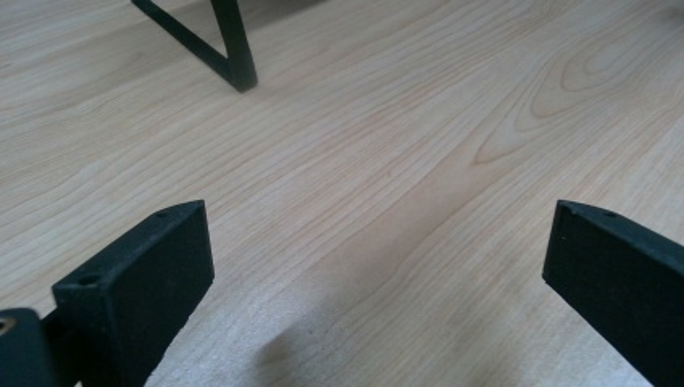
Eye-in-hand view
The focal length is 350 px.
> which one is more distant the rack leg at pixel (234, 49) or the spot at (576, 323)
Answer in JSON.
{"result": "rack leg at pixel (234, 49)"}
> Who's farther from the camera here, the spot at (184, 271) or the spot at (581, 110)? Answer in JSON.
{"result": "spot at (581, 110)"}
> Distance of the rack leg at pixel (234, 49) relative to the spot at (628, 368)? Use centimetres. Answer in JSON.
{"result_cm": 27.3}
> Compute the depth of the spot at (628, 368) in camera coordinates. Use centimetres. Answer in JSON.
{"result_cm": 13.8}
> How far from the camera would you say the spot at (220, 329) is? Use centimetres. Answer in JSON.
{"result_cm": 15.4}
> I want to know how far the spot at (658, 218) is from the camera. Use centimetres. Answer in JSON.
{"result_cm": 18.0}
